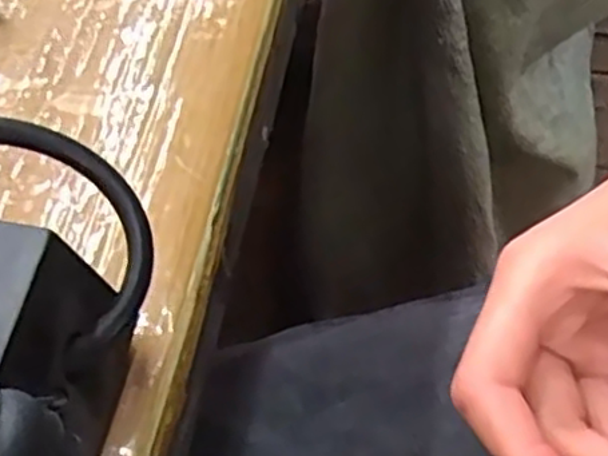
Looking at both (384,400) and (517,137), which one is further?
(517,137)

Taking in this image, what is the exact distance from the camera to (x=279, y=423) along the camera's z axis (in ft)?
1.374

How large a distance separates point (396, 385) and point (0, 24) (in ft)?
0.816

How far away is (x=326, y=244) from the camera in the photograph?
2.616 ft

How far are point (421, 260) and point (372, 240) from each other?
5.8 cm

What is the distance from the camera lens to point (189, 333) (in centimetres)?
22.8

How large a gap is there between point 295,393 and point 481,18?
0.999 feet

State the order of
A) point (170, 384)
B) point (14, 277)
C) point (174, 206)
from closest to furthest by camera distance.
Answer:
point (14, 277) < point (170, 384) < point (174, 206)

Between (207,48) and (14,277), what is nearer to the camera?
(14,277)

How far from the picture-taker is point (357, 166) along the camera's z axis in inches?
30.43

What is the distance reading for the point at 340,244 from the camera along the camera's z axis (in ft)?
2.632

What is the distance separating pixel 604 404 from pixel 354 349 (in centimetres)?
22.7

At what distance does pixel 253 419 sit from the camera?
42.0cm

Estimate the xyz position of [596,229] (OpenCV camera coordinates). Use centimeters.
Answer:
(7.7, 0.1, 23.0)

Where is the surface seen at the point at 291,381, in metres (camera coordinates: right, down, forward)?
(-0.006, 0.080, 0.437)

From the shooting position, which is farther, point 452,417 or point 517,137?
point 517,137

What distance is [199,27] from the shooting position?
290 millimetres

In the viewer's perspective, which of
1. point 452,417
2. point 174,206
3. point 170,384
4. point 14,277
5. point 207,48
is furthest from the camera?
point 452,417

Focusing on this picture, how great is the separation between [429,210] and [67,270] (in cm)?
65.9

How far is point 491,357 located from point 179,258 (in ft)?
0.291

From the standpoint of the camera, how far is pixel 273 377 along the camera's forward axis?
440 millimetres

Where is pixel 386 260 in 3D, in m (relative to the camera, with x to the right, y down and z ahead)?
(0.079, 0.033, 0.825)

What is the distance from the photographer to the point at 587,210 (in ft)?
0.786
